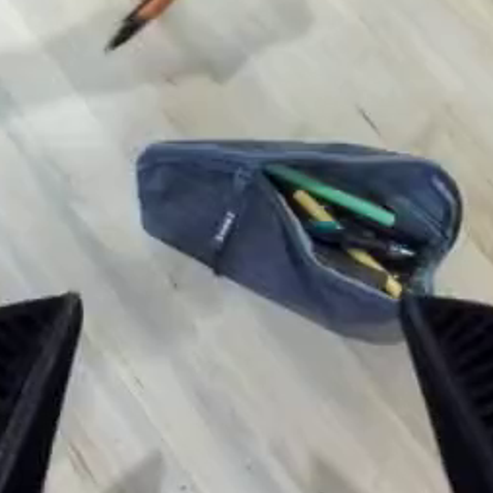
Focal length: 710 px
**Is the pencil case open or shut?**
Open

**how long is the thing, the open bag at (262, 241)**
About 8.9 in

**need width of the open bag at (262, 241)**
About 4.6 in

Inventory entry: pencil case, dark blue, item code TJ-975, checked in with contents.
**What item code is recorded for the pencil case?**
The recorded item code is TJ-975.

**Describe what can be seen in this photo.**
A dark blue pencil case lies unzipped on a pale, wood-look surface, with green, yellow and dark pens or similar items visible inside. Part of an orange-brown object with a dark tip shows at the top edge. Two black gripper fingers reach in from the lower left and right.

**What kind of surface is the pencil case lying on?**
A pale, wood-look surface

